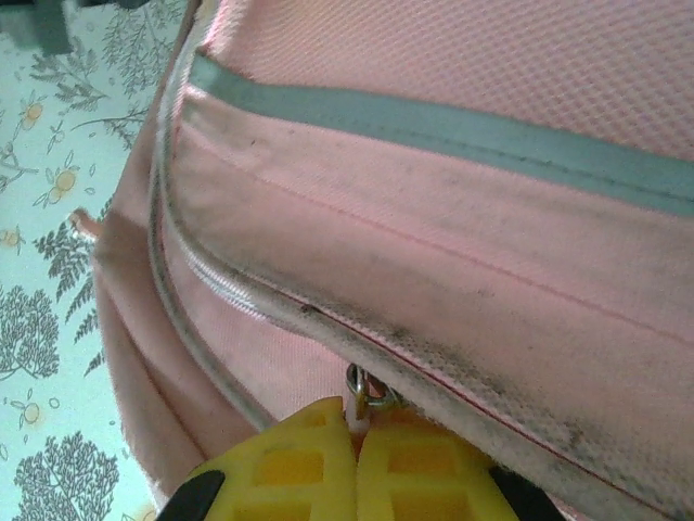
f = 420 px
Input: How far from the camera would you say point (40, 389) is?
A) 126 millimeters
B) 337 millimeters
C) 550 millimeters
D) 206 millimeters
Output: D
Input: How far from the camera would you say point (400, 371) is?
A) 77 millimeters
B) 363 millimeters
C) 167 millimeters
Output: A
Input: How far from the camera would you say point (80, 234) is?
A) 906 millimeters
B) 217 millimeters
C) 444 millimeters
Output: B
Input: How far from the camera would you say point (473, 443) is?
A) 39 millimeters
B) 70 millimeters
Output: B
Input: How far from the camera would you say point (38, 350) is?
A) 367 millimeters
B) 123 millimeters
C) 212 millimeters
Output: C
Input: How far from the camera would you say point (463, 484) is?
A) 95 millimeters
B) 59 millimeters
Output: B
